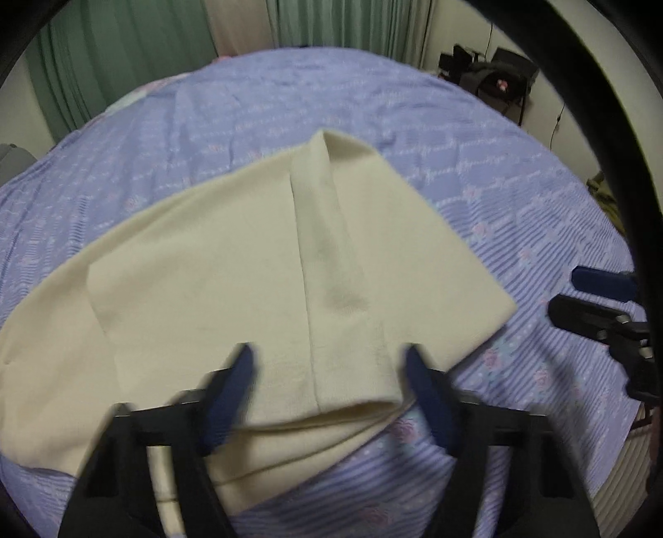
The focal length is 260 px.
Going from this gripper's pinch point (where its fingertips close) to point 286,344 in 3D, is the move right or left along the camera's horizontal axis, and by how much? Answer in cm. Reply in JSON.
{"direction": "left", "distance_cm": 2.3}

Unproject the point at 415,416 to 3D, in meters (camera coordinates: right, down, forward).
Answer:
(0.049, 0.078, 0.125)

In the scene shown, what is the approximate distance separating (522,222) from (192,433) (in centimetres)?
30.8

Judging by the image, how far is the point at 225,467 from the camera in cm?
9.4

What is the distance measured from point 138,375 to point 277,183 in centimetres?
18.2

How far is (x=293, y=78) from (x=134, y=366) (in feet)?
1.897

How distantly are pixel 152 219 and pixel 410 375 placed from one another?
0.731ft

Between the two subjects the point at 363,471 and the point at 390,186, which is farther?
the point at 390,186

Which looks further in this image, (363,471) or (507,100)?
(507,100)

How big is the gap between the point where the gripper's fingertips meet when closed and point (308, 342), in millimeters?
11

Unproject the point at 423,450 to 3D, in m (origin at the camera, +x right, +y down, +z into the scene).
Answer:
(0.053, 0.097, 0.114)

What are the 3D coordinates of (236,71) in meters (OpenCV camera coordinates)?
(-0.260, -0.582, 0.496)

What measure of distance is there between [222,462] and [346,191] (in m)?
0.202

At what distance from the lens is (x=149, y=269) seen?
0.154 m

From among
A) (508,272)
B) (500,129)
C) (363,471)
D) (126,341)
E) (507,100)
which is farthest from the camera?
(507,100)

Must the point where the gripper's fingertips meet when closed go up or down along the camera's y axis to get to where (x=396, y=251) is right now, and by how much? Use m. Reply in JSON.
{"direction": "up", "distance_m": 0.054}

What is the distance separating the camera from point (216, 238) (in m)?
0.172

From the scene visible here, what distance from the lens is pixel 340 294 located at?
0.137 metres

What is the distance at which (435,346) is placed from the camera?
0.132 m

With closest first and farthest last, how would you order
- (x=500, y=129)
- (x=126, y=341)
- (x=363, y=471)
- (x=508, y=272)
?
(x=363, y=471) → (x=126, y=341) → (x=508, y=272) → (x=500, y=129)

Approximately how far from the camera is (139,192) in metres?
0.216

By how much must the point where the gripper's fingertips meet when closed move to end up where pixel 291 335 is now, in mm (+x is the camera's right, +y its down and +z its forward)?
(-20, -5, 5)

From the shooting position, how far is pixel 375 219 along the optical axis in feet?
0.599

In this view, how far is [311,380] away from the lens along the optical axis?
0.381 feet

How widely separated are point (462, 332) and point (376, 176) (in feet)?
0.480

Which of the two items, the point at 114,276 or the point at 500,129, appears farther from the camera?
the point at 500,129

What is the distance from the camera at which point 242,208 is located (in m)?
0.187
